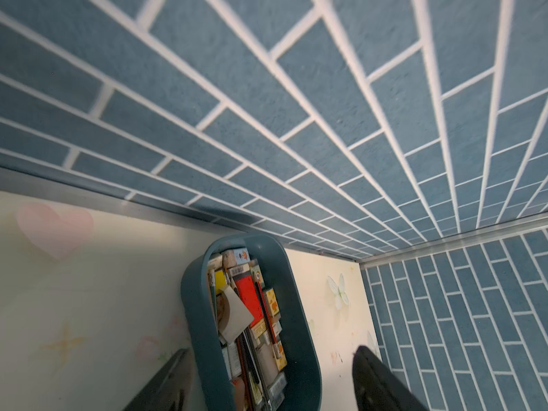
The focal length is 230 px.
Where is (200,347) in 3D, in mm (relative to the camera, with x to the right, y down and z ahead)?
(-80, 146, 243)

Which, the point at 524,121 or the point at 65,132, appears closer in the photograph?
the point at 65,132

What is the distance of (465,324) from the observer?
622 millimetres

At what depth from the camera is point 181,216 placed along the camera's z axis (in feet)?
1.035

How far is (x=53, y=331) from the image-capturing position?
7.24 inches

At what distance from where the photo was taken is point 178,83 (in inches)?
6.02

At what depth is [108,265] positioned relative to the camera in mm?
230

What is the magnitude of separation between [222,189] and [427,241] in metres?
0.711

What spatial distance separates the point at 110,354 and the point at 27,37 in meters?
0.228

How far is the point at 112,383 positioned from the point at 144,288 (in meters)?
0.082

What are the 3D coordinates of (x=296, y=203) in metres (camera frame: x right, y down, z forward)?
(0.032, 0.000, 0.342)

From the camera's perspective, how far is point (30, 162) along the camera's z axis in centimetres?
19.5

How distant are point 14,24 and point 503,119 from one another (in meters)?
0.371

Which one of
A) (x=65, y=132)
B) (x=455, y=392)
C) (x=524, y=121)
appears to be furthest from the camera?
(x=455, y=392)

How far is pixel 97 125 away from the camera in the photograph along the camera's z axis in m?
0.172

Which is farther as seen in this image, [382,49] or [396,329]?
[396,329]

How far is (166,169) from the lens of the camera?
229mm

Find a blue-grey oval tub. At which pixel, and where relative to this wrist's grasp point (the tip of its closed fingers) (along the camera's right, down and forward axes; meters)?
[200, 321], offset (-0.078, 0.059, 0.146)
